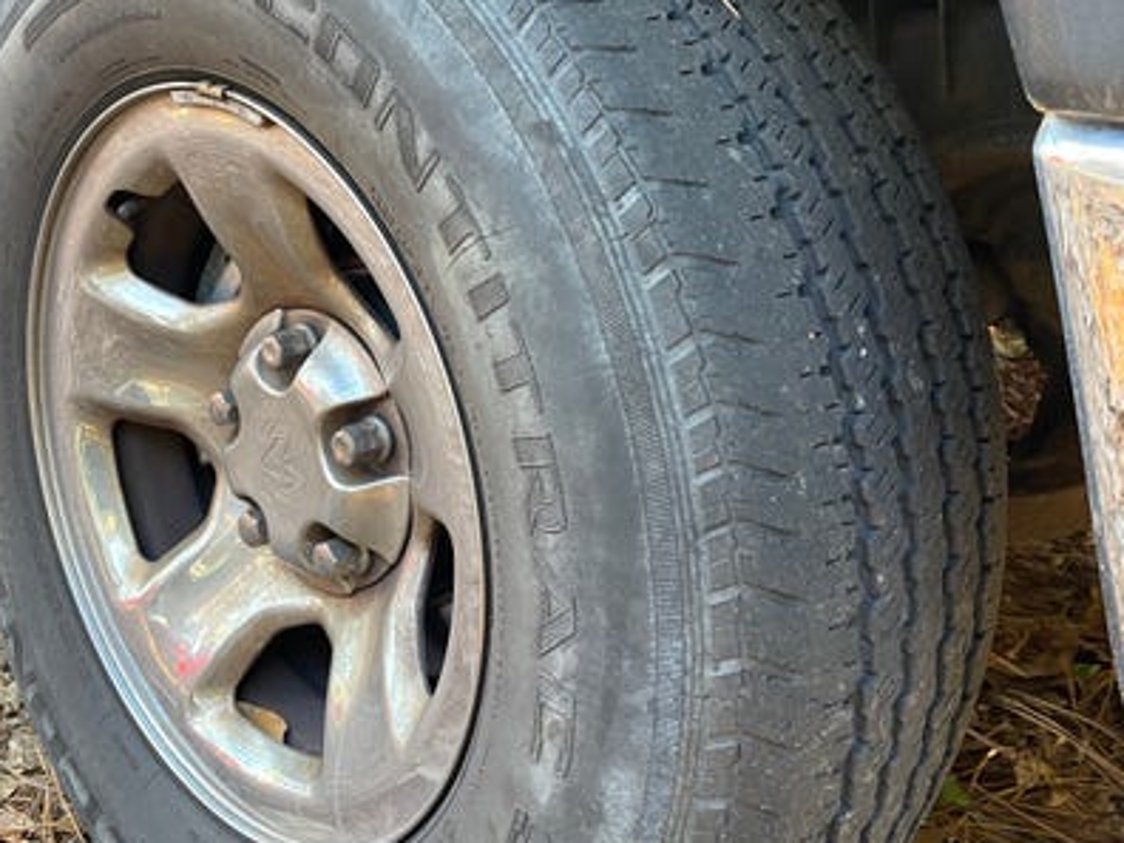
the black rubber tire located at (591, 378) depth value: 1473 millimetres.
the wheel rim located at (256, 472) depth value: 1778 millimetres.
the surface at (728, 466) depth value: 1457 millimetres.
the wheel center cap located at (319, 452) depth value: 1710 millimetres.
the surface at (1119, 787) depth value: 2040 millimetres.
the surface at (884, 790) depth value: 1547 millimetres.
